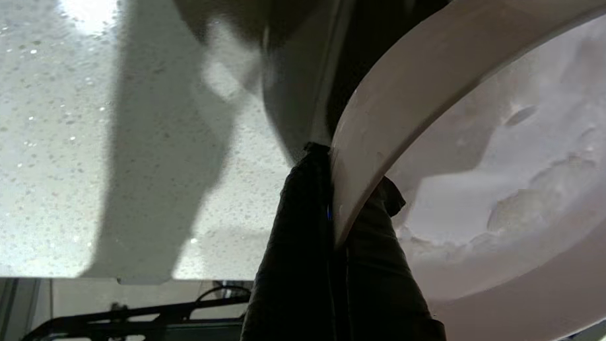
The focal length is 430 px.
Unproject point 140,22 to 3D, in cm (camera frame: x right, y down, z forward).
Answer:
(-10.1, -9.2, 27.3)

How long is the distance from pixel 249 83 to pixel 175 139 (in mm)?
70

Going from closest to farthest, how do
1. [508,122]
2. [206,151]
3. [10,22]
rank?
[508,122], [10,22], [206,151]

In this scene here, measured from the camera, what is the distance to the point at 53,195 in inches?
12.36

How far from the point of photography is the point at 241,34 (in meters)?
0.301

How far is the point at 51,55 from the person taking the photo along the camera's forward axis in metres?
0.264

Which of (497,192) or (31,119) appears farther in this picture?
(31,119)

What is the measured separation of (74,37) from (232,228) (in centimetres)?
20.7

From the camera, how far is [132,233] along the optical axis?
0.361m

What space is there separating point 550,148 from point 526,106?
0.020 m

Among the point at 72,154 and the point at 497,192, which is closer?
the point at 497,192

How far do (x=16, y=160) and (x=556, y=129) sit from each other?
313mm

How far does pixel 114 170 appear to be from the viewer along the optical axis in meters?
0.322

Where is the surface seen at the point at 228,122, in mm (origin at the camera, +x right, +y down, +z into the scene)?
(-58, -36, 336)

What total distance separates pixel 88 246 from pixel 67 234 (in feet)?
0.067

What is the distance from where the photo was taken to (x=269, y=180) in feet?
1.256

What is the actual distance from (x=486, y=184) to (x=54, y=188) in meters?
0.291

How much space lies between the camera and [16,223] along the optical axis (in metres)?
0.315

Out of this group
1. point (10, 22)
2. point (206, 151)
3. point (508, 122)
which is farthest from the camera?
point (206, 151)

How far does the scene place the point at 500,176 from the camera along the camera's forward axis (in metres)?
0.159

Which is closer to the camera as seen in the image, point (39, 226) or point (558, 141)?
point (558, 141)

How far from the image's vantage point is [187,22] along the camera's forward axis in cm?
28.4

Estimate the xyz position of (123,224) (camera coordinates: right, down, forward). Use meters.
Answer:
(-0.149, 0.045, 0.352)
